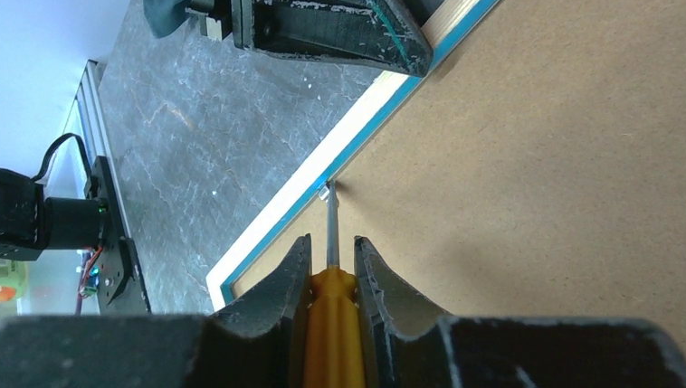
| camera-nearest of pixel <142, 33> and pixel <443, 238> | pixel <443, 238> |
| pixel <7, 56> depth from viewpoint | 58 cm |
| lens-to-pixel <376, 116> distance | 20 cm |
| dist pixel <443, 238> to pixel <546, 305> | 5 cm |
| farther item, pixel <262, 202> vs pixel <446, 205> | pixel <262, 202> |
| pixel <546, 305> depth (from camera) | 15 cm |
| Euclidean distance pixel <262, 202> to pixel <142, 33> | 34 cm |
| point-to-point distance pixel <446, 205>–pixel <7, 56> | 72 cm |
